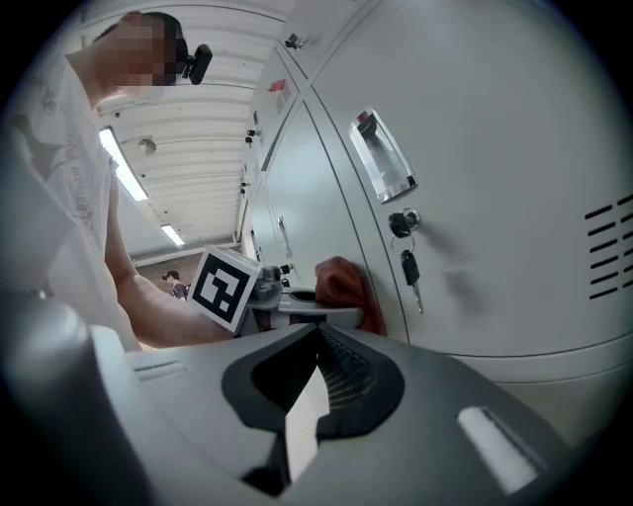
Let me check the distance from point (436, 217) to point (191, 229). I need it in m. From point (436, 217) to point (191, 229) it is 4.393 meters.
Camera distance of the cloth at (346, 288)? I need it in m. The z-distance from the camera to the cloth at (346, 288) is 0.159 meters.
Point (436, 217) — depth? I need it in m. Point (436, 217) has a depth from the camera of 0.101 meters.
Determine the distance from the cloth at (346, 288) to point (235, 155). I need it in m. The cloth at (346, 288) and point (235, 155) sit about 2.437 meters from each other.
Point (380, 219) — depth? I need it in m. Point (380, 219) sits 0.147 meters from the camera.
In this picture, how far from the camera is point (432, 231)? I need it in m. Point (432, 231) appears at a camera distance of 0.105 meters.
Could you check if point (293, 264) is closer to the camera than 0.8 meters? Yep
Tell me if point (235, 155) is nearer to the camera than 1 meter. Nope
